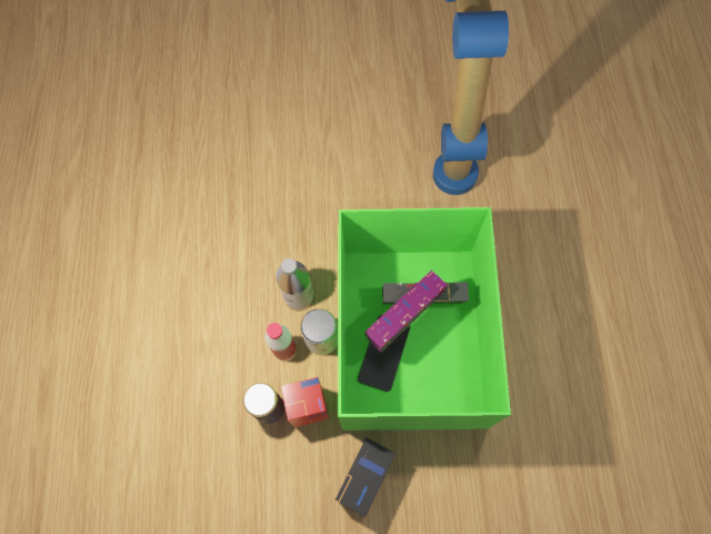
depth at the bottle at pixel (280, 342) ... 1.21 meters
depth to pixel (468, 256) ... 1.41 meters
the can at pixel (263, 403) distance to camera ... 1.18 meters
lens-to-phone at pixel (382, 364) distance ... 1.32 meters
